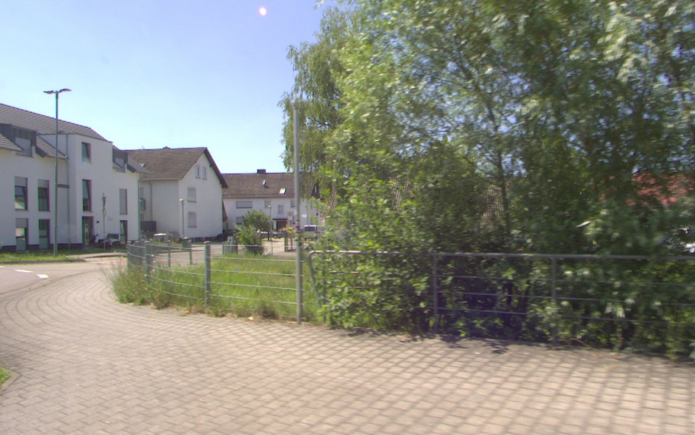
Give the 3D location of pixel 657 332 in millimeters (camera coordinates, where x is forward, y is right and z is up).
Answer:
(5315, 3536, -1260)

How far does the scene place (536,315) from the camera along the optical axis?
571cm

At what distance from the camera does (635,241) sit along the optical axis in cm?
506

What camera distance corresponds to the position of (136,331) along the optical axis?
22.9 ft

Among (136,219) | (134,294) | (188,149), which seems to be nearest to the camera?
(134,294)

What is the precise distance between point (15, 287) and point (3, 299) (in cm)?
291

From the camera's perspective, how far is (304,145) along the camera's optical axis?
25559mm

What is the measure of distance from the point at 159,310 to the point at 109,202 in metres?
38.4

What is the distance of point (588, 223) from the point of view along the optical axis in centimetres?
570

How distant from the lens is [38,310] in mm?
9274

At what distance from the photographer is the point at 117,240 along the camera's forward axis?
152ft

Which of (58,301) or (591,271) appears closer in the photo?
(591,271)

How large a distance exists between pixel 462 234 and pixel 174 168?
56.4 metres

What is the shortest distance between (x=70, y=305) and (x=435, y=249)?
24.0ft

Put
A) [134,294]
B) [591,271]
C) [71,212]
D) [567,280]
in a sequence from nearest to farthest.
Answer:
[591,271] < [567,280] < [134,294] < [71,212]

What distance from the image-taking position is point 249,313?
304 inches

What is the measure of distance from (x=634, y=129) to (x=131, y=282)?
9.40 metres

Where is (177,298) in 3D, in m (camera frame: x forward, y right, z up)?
(9.06, -3.00, -1.40)

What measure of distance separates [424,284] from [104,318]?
539 centimetres

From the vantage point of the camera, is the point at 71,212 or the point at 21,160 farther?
the point at 71,212

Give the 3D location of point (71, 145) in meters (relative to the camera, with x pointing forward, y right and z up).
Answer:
(40.18, -20.95, 5.26)

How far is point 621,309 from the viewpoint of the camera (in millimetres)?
5320

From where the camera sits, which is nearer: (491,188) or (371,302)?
(371,302)
